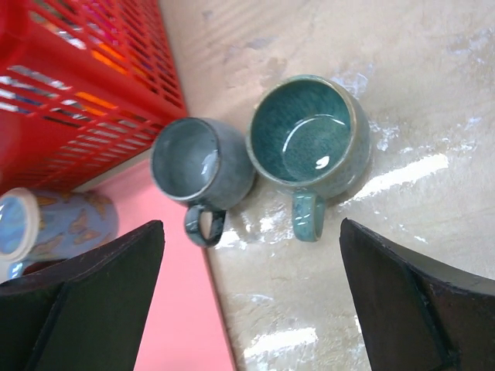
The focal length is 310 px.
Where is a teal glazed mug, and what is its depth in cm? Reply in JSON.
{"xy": [308, 137], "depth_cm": 31.6}
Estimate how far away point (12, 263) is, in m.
0.348
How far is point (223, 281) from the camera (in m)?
0.349
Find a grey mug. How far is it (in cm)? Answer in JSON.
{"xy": [202, 166], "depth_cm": 35.7}
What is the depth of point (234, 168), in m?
0.282
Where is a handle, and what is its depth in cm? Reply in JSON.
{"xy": [308, 205], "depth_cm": 24.9}
